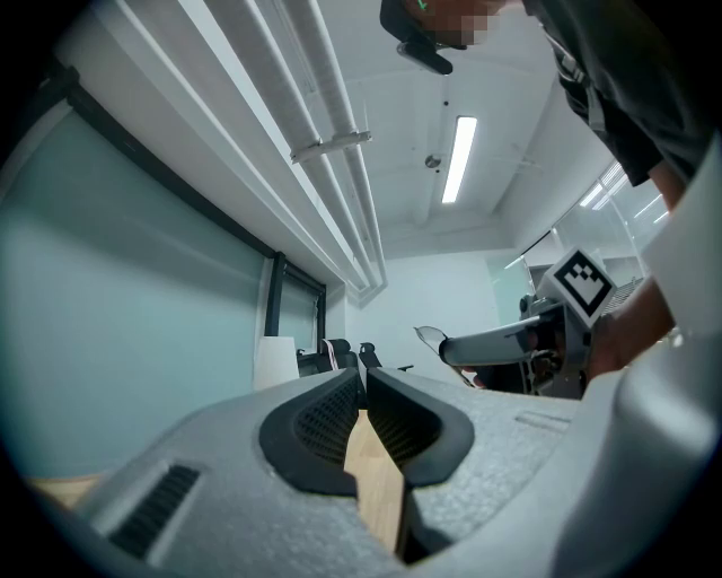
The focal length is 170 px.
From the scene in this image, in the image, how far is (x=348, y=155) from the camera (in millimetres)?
773

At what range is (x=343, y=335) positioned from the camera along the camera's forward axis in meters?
1.97

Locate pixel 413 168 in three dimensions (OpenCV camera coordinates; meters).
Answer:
(0.749, -1.734, 2.175)

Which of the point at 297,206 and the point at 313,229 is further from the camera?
the point at 313,229

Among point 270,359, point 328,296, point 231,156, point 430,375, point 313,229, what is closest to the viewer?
point 270,359

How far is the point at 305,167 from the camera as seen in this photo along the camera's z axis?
0.81 meters

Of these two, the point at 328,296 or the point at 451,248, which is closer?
the point at 328,296

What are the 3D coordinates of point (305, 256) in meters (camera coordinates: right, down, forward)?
(-0.492, -0.252, 1.410)

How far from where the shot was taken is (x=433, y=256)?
3064 mm

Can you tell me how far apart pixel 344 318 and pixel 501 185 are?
140.32 inches

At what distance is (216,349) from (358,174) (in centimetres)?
130.8

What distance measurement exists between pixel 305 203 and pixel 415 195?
228.4 cm

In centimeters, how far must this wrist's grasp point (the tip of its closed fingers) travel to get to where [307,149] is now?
99.5

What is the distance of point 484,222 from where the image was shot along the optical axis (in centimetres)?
304.8

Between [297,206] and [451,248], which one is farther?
[451,248]

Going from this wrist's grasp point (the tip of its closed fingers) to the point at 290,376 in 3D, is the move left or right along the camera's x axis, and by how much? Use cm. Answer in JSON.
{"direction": "left", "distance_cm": 23.5}

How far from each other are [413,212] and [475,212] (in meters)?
1.45

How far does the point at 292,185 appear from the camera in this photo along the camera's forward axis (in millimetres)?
949

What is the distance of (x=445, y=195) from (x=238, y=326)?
2666 mm

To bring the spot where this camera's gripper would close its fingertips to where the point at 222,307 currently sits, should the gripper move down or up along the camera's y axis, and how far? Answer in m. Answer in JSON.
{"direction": "down", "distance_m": 0.075}

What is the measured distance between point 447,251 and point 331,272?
2.38 m

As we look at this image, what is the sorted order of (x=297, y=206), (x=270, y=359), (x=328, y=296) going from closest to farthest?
1. (x=270, y=359)
2. (x=297, y=206)
3. (x=328, y=296)

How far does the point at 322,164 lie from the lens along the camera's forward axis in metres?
0.81

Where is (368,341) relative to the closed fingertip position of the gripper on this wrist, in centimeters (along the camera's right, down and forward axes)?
(9.1, 90.1, 274.4)

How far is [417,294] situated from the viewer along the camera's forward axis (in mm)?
2921

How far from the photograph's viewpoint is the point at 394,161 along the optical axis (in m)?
2.07

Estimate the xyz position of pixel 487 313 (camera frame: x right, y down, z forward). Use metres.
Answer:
(2.166, 0.470, 2.550)
